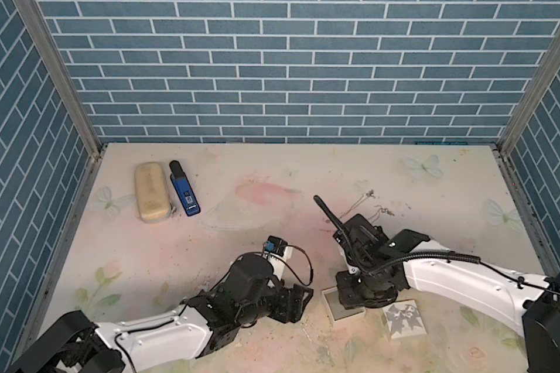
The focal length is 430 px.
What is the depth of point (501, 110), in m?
1.186
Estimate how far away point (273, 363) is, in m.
0.853
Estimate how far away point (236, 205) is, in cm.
110.4
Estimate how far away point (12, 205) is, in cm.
89.9
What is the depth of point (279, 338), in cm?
88.8
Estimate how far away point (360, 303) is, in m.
0.786
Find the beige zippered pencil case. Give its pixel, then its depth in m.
(152, 195), 1.076 m
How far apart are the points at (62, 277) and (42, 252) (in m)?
0.091
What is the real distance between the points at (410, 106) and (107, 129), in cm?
85.1
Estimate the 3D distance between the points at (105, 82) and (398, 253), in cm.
86.5
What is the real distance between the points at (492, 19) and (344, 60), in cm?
34.3
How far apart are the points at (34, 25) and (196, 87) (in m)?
0.379
